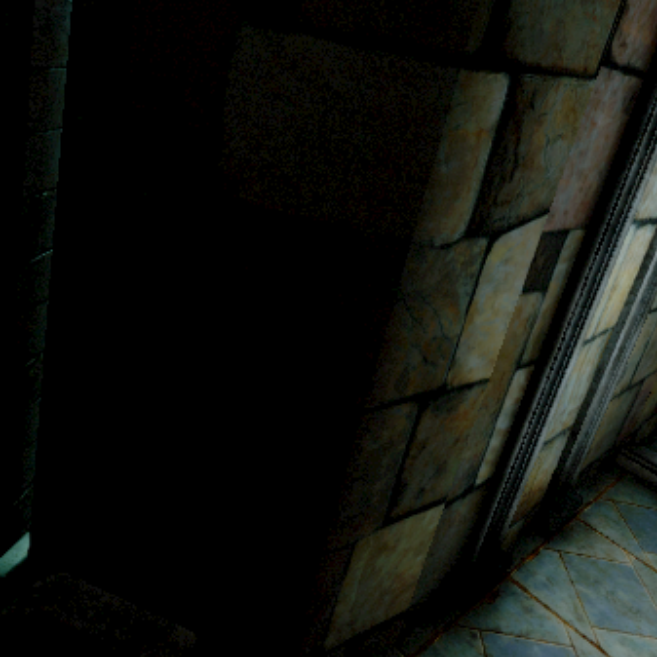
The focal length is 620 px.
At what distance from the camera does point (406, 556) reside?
2871mm

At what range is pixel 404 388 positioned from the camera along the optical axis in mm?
2277

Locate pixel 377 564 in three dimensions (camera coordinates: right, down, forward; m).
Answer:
(0.20, 0.97, 2.75)

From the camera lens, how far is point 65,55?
216cm

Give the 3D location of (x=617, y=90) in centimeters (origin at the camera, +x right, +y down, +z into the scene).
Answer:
(106, -88, 227)

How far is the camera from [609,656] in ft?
11.4

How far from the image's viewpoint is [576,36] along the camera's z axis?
6.38 ft

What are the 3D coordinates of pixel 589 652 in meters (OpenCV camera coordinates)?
(1.34, 1.64, 3.46)

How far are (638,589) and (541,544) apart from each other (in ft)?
1.87

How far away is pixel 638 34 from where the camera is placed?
2187 millimetres

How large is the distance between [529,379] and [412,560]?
97cm

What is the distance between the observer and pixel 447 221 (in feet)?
6.54

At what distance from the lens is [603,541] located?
170 inches

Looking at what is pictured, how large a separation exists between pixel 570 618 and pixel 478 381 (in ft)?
6.13

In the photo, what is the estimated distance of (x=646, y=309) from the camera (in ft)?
12.3

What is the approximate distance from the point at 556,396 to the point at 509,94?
1.78 metres

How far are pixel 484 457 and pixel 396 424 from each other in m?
0.81
